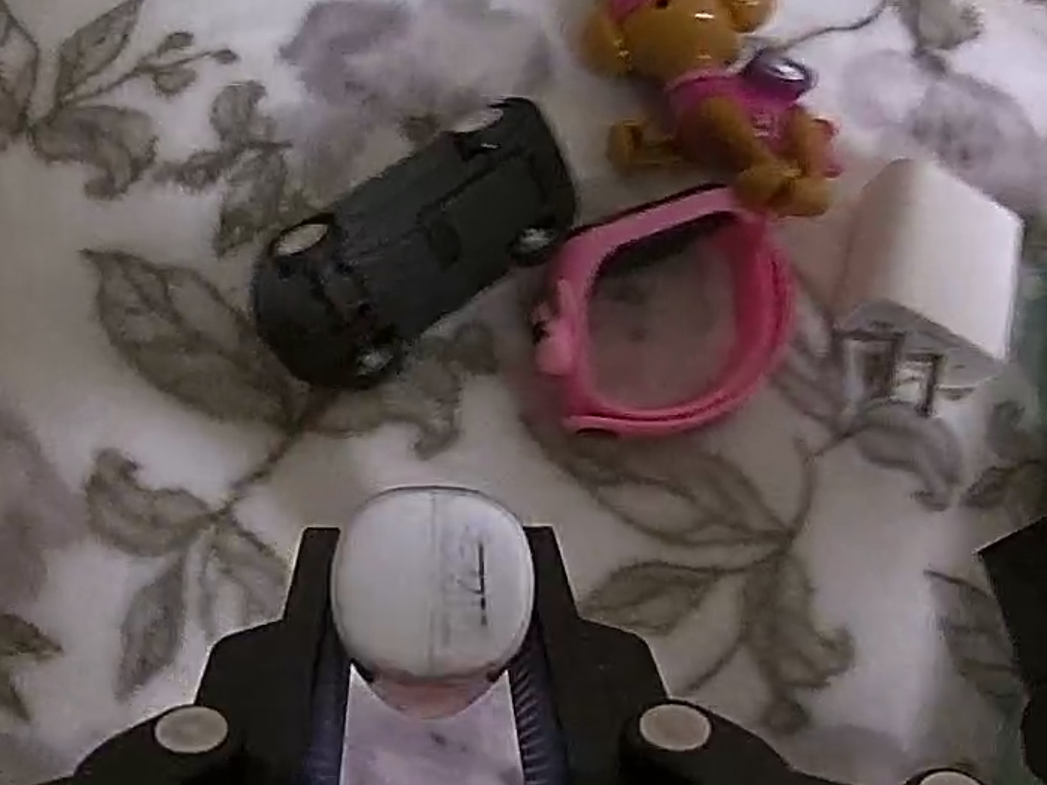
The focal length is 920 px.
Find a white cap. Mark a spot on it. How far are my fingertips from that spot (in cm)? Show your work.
Where the fingertips would meet: at (415, 559), depth ≈ 13.1 cm
White cap: at (433, 586), depth ≈ 9.7 cm
Ahead = object depth − fingertip depth = 9.7 − 13.1 = -3.4 cm
Right of the fingertips ≈ 0.2 cm
Down from the fingertips ≈ -0.6 cm
Straight-line distance = √(ahead² + right² + down²) = √((-3.4)² + 0.2² + (-0.6)²) = 3.5 cm
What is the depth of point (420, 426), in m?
0.20
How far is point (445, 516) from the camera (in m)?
0.10
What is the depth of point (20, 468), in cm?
18.8
